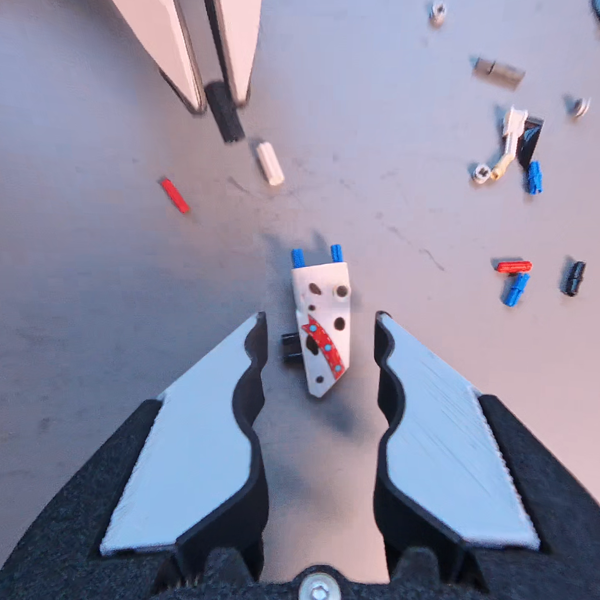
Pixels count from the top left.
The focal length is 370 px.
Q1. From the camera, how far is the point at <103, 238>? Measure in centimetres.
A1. 17.3 cm

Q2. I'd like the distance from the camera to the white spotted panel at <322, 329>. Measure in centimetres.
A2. 15.5 cm

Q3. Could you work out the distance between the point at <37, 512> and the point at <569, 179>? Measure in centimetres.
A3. 27.9 cm

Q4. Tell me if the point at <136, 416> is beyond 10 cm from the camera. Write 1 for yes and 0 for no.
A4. 0

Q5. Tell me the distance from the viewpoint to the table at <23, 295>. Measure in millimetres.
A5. 167 mm

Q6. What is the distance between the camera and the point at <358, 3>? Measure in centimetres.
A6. 20.4 cm

